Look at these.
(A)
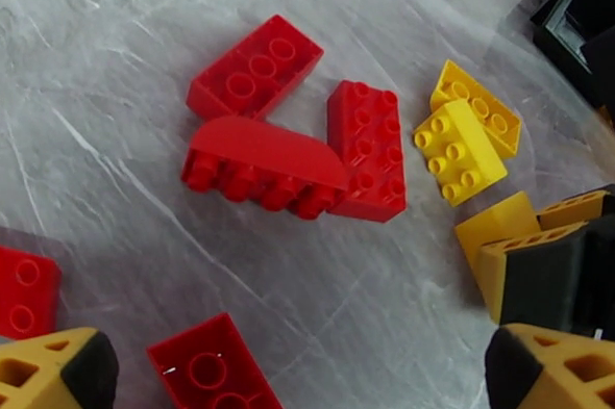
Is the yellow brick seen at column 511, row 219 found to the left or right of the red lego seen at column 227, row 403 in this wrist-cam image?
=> Right
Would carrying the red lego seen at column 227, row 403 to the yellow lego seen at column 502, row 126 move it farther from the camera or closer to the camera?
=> Farther
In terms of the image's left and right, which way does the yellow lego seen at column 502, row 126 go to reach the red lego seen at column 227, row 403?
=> Left
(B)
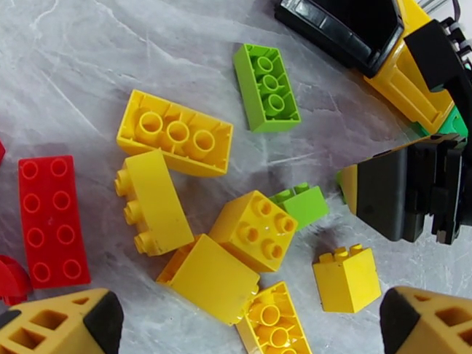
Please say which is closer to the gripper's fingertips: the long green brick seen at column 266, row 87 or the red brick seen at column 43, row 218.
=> The red brick
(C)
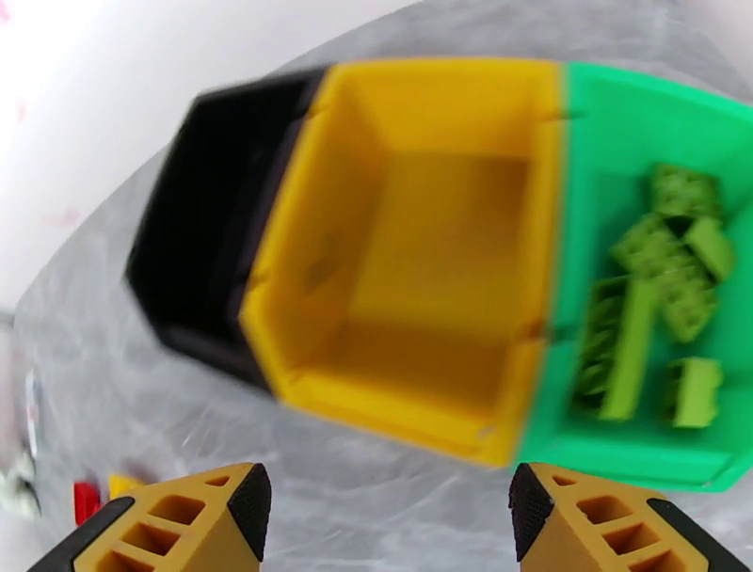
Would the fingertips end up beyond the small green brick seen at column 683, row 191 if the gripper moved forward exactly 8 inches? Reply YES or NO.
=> YES
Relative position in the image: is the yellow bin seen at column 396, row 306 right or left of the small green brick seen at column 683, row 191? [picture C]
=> Left
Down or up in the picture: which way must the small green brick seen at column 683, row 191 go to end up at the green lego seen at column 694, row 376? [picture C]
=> Down
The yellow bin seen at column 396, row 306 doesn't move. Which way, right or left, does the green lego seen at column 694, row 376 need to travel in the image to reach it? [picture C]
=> Left
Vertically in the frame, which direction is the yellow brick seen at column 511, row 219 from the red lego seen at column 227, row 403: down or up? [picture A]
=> Up
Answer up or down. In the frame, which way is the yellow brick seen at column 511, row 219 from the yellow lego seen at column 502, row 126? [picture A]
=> Down
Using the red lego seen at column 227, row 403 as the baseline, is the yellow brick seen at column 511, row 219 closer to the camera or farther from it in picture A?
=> Farther
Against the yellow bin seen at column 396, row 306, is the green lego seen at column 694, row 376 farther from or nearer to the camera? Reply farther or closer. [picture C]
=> Closer
